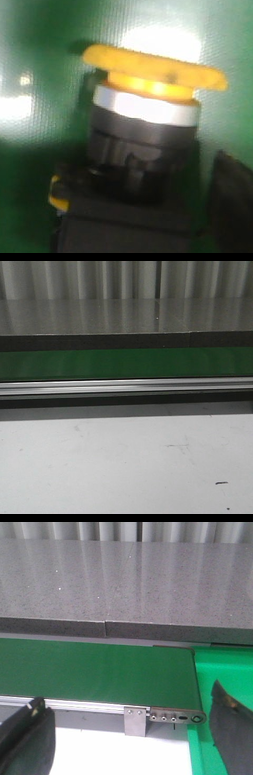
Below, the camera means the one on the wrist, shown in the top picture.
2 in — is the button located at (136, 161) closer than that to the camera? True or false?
false
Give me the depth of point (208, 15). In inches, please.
5.4 in
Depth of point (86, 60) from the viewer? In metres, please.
0.114 m
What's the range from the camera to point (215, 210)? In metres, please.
0.121 m
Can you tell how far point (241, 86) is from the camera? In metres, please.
0.143 m
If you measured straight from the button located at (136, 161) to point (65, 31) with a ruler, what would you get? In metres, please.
0.052 m
